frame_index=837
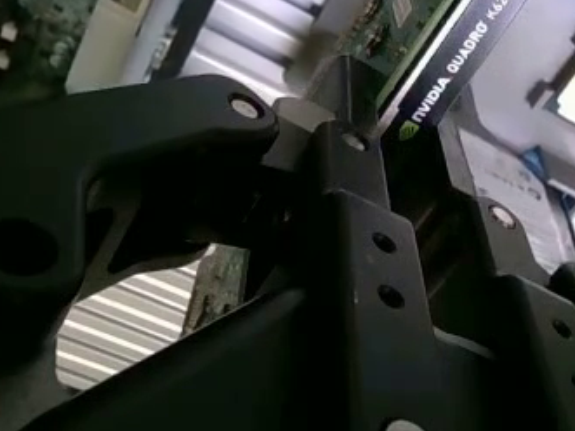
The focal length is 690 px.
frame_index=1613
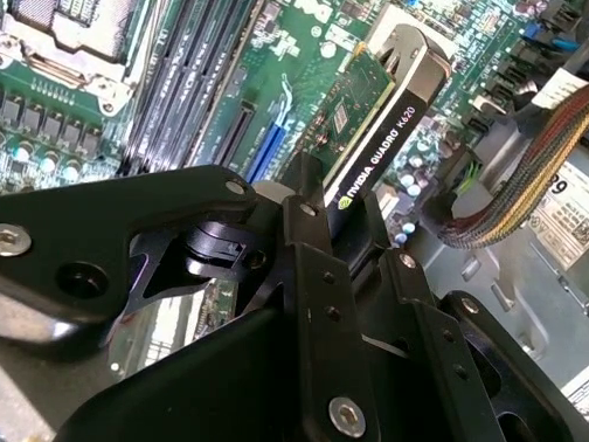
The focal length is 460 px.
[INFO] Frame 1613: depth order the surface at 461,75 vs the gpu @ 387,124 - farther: surface at 461,75
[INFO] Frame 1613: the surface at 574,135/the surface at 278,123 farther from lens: surface at 278,123
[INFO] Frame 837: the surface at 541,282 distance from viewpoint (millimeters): 104
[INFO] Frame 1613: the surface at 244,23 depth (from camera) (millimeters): 234
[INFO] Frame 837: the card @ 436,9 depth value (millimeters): 123
